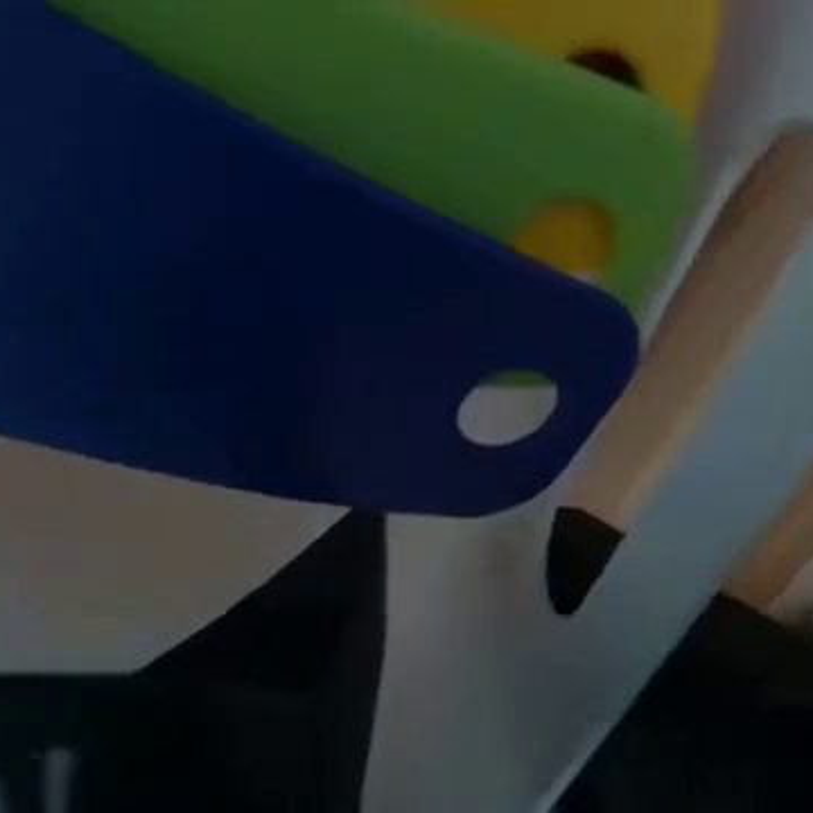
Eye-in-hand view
Query: Euclidean distance, fingertips → the dark blue handle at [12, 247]?
Result: 7.4 centimetres.
